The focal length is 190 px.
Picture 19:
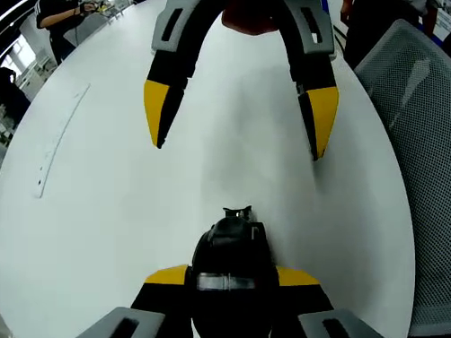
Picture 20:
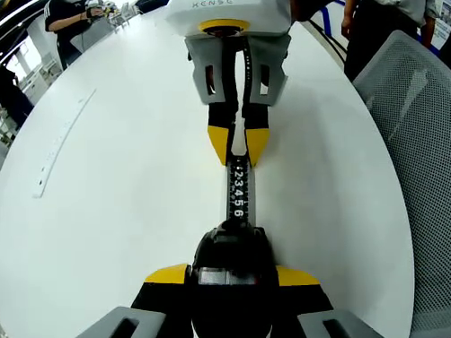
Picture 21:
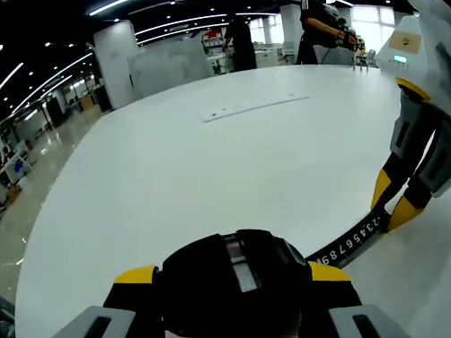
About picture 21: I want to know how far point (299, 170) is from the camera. 24 centimeters.
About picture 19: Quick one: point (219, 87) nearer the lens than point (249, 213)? no
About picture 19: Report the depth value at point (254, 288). It's 7 centimeters away.
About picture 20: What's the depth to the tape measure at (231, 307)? It's about 7 centimeters away.
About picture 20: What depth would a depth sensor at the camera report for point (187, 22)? Looks like 8 centimeters.
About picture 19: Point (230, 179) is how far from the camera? 19 centimeters from the camera.
